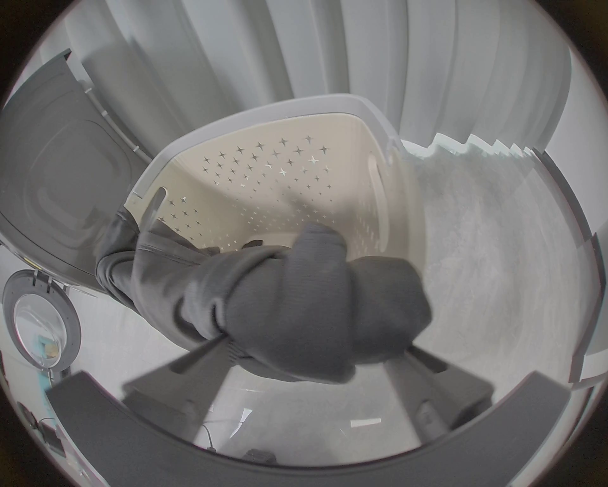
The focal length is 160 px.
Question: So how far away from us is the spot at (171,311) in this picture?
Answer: approx. 10.4 cm

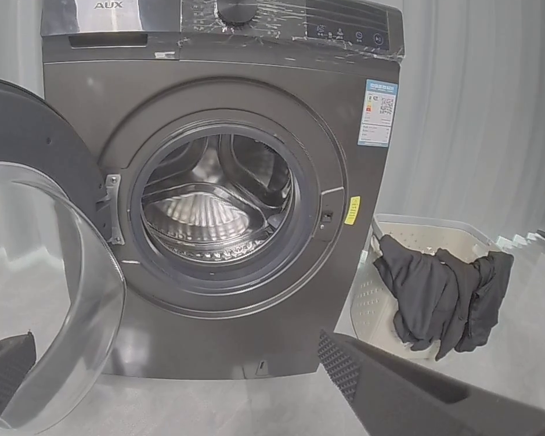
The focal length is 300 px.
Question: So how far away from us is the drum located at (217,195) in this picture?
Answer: approx. 81.7 cm

